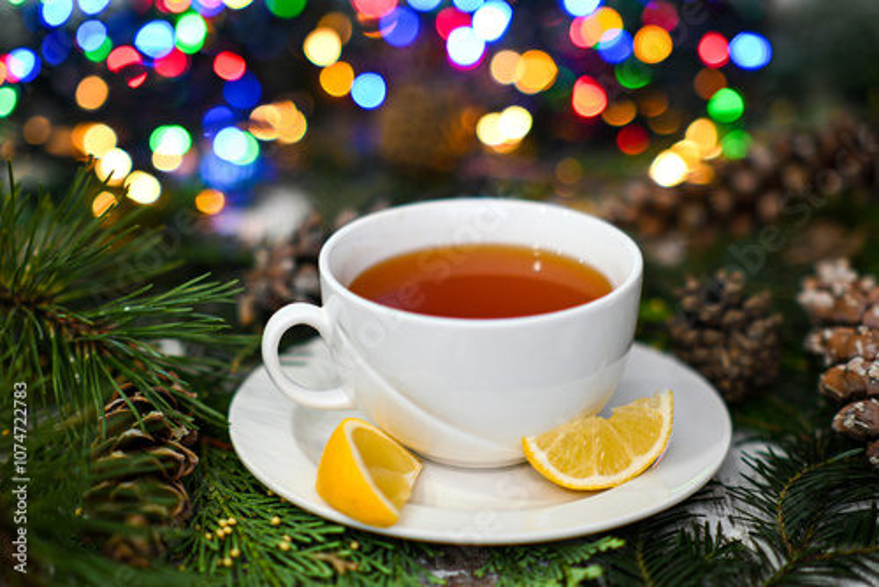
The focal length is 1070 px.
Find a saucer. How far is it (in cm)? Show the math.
Position in the image: (486, 491)
Endpoints: (239, 456), (718, 466)
Size in the image = sqrt((718 - 239)**2 + (466 - 456)**2) = 479 px
Actual size ~ 14.4 cm
Depth = focal length * actual size / size in the image = 1070 * 14.4 / 479 = 32.2 cm
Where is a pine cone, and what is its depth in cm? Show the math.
Position in the image: (139, 475)
Endpoints: (134, 565), (145, 396)
Size in the image = sqrt((145 - 134)**2 + (565 - 396)**2) = 169 px
Actual size ~ 4.8 cm
Depth = focal length * actual size / size in the image = 1070 * 4.8 / 169 = 30.4 cm
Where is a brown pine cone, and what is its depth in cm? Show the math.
Position in the image: (728, 334)
Endpoints: (691, 278), (760, 387)
Size in the image = sqrt((760 - 691)**2 + (387 - 278)**2) = 129 px
Actual size ~ 4.7 cm
Depth = focal length * actual size / size in the image = 1070 * 4.7 / 129 = 39.0 cm
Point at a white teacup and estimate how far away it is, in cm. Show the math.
Position in the image: (466, 357)
Endpoints: (262, 354), (635, 315)
Size in the image = sqrt((635 - 262)**2 + (354 - 315)**2) = 375 px
Actual size ~ 11.0 cm
Depth = focal length * actual size / size in the image = 1070 * 11.0 / 375 = 31.4 cm
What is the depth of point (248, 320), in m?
0.413
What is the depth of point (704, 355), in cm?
38.8
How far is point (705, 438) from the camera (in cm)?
33.1
